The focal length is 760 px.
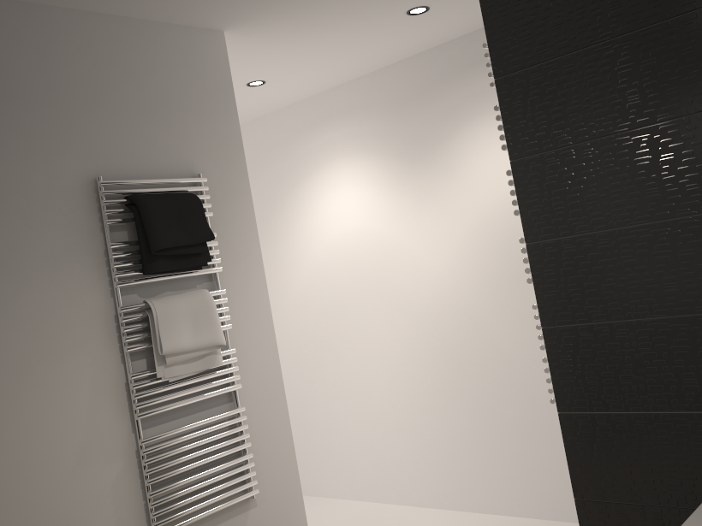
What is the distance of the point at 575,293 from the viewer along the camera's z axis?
7.94 ft

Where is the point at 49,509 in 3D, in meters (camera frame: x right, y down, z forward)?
(-0.95, 0.77, 2.42)

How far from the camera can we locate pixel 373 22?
3.46m

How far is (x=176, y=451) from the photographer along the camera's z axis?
273cm

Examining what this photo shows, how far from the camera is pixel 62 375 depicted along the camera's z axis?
2.50 meters

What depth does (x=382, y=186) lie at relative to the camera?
4.40m

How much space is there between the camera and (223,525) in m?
2.89

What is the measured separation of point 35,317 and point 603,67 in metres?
1.95

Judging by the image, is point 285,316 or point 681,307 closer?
point 681,307

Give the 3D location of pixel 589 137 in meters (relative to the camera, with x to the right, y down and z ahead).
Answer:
(0.73, -0.39, 2.33)

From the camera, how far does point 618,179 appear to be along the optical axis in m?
2.29

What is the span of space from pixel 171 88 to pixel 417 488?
2.73 m

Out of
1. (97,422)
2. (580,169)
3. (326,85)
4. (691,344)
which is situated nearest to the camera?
(691,344)

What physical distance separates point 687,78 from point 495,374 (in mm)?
2222

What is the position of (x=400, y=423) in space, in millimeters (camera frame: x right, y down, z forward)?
(288, 942, 4511)

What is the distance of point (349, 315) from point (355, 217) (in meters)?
0.61

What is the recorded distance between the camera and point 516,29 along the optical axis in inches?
96.3

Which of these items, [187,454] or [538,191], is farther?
[187,454]

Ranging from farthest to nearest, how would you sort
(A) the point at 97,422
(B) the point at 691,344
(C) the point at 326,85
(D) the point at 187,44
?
1. (C) the point at 326,85
2. (D) the point at 187,44
3. (A) the point at 97,422
4. (B) the point at 691,344

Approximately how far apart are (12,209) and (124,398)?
75cm

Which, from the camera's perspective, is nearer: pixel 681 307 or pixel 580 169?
pixel 681 307

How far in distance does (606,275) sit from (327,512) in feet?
9.56

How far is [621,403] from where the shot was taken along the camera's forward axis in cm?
237
